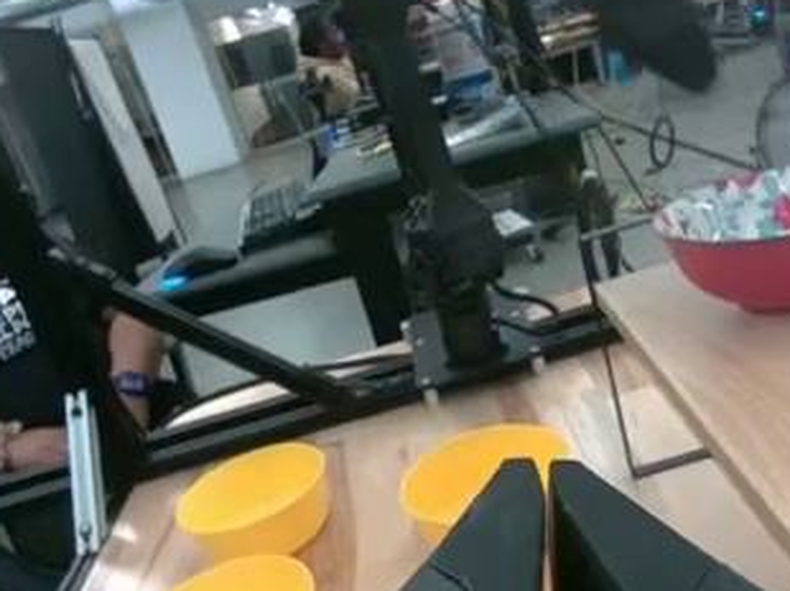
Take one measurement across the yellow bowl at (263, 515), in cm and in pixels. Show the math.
Real span ≈ 12.2 cm
Edges: (175, 508), (328, 495)
Span in pixels = √((328 - 175)² + (508 - 495)²) = 154 px
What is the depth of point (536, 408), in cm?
73.4
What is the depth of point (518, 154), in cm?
122.3
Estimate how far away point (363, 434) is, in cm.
77.7
